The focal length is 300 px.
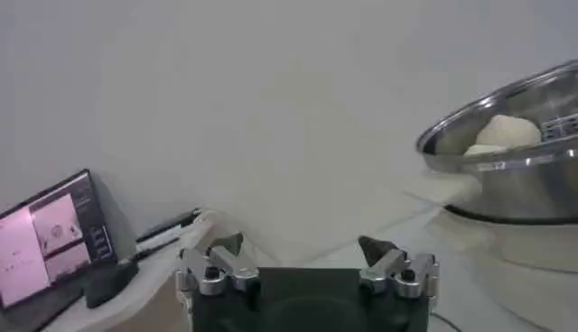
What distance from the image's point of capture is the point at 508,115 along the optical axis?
444mm

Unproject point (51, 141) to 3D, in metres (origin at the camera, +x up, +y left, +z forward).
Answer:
(0.066, 0.619, 0.775)

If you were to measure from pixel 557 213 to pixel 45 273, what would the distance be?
3.386 ft

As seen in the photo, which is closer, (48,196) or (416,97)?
(416,97)

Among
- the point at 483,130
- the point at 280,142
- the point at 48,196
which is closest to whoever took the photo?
the point at 483,130

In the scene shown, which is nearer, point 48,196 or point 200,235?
point 200,235

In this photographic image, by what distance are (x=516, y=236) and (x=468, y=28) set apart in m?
0.47

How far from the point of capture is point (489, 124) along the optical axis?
415 millimetres

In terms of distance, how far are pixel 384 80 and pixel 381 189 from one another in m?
0.24

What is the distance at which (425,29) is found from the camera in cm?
59.7

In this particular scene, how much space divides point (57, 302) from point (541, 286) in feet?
2.82

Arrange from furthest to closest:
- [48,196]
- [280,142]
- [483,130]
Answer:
[48,196] → [280,142] → [483,130]

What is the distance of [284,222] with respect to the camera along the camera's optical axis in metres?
0.74

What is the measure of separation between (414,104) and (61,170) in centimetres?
89.6

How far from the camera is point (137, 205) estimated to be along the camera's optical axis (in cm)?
78.4

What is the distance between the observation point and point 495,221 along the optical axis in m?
0.30

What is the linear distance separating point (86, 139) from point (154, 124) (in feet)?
0.65

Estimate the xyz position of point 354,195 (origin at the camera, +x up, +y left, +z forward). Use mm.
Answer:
(-68, -158, 699)

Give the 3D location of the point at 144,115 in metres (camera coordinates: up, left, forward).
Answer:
(0.124, 0.351, 0.729)

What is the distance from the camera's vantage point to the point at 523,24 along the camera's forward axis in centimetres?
56.8

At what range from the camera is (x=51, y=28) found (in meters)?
0.71

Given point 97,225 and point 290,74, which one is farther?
point 97,225

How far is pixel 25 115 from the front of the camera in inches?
30.26
